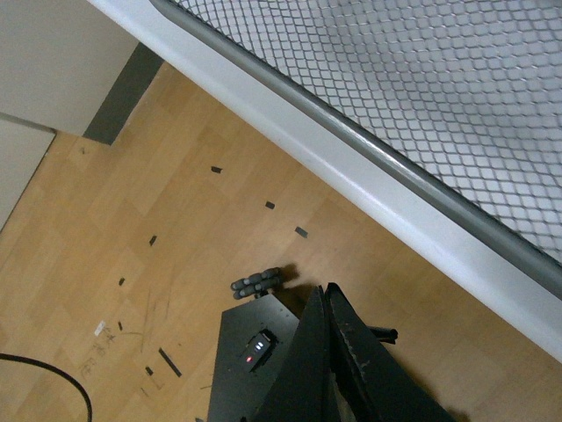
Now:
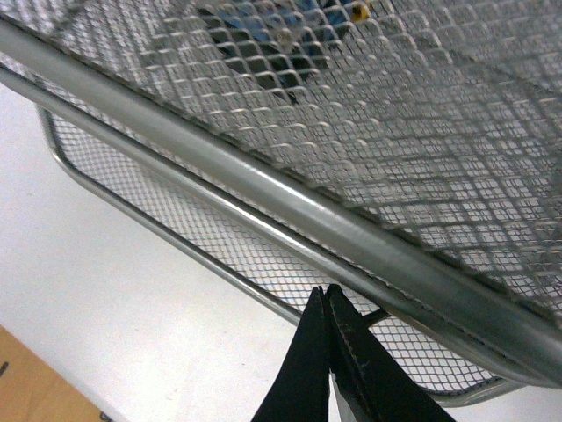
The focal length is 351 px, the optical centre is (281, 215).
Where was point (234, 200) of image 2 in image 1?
moved
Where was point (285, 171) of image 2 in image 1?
moved
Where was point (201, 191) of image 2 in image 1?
moved
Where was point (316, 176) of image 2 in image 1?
moved
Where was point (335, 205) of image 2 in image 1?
moved
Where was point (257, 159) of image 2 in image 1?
moved
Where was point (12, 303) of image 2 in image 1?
[231, 91]
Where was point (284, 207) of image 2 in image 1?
moved
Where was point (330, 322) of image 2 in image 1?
on the gripper
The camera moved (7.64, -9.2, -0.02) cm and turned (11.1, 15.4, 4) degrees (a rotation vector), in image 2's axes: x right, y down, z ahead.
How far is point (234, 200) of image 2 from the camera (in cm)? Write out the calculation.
Match in image 1: it moved, so can't triangulate
Depth by eye: about 9.9 cm
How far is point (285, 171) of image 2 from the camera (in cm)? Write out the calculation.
Match in image 1: it moved, so can't triangulate
Depth by eye: about 8.7 cm
